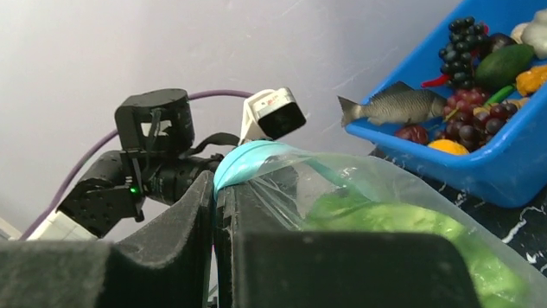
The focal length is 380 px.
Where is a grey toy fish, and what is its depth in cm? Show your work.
Pixel: (404, 105)
Opposite edges: (341, 105), (445, 101)
Span in the image = √((445 - 341)² + (105 - 101)²) = 104 px
Real span ≈ 18.0 cm
Depth = focal length × real span / span in the image = 380 × 18.0 / 104 = 65.8 cm
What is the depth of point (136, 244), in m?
0.077
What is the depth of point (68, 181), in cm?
70.2
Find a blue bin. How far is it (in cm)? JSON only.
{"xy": [504, 173], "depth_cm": 41.9}
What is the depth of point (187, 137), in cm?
36.4
